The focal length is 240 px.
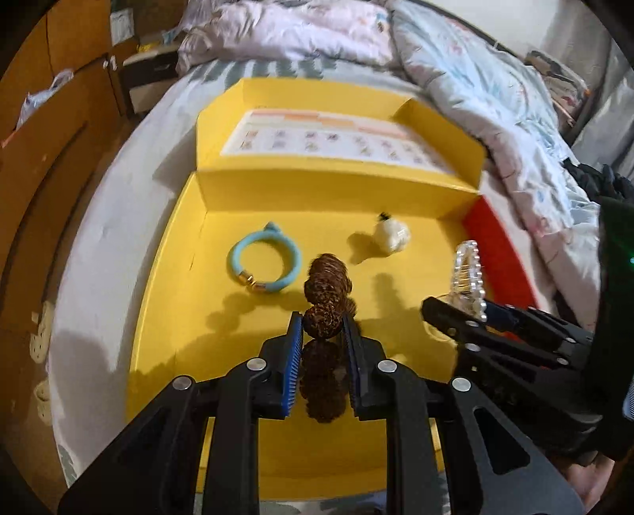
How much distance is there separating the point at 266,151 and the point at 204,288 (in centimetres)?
15.0

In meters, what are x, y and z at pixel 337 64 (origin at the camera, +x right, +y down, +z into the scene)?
(0.055, -0.541, 0.527)

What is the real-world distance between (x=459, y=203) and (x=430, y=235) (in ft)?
0.19

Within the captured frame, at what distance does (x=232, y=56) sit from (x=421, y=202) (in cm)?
68.8

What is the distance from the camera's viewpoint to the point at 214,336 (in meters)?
0.17

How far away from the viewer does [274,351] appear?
0.279 feet

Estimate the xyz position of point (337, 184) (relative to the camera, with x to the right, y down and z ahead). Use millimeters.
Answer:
(19, -72, 232)

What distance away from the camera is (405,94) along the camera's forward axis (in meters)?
0.51

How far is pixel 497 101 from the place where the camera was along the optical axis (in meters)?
0.70

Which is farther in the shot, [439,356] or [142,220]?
[142,220]

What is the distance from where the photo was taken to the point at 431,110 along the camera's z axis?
32.2 centimetres

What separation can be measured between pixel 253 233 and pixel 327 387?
0.520 feet

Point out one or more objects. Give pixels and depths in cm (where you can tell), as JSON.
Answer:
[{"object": "brown bead bracelet", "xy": [327, 277]}, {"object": "open yellow box", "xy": [167, 357], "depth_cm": 14.7}, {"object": "bed", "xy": [107, 254], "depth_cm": 19.3}]

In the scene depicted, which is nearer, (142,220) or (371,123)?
(142,220)

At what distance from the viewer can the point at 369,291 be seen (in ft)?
0.69

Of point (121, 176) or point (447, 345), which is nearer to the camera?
point (447, 345)

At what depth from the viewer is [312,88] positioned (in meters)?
0.36

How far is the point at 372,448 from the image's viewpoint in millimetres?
137
